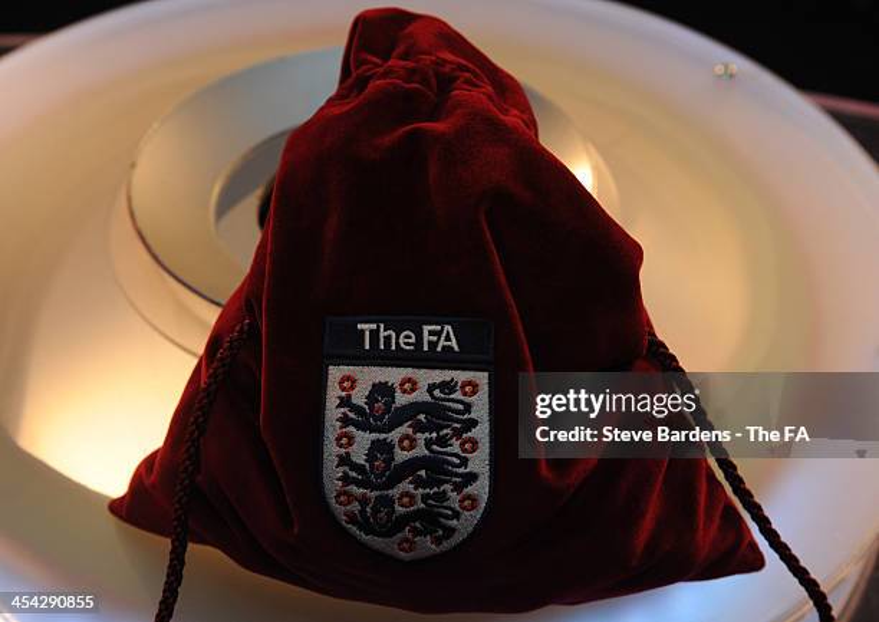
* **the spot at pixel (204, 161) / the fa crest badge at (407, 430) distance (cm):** 30.5
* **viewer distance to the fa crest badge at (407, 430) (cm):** 70.1
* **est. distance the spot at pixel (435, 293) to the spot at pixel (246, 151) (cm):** 29.6
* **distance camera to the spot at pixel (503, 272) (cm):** 70.4
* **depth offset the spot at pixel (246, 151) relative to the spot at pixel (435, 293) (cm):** 26.2
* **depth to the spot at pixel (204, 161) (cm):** 94.9
